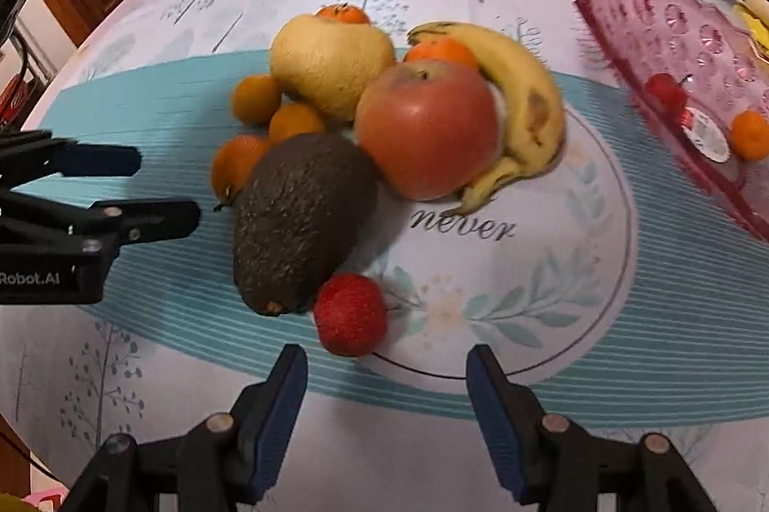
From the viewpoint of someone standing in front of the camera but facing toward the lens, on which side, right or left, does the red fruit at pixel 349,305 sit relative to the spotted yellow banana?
right
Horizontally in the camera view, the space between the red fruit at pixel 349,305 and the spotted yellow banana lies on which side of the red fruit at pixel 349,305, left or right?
right
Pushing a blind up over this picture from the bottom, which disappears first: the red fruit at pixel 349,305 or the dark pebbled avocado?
the red fruit
